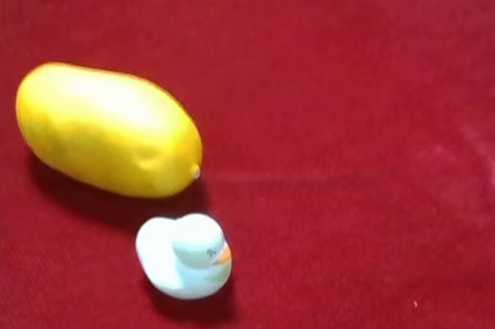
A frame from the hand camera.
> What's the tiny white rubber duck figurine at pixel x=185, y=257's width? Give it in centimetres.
Around 5cm
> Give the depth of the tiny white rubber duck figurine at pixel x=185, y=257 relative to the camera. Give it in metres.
Around 0.44m
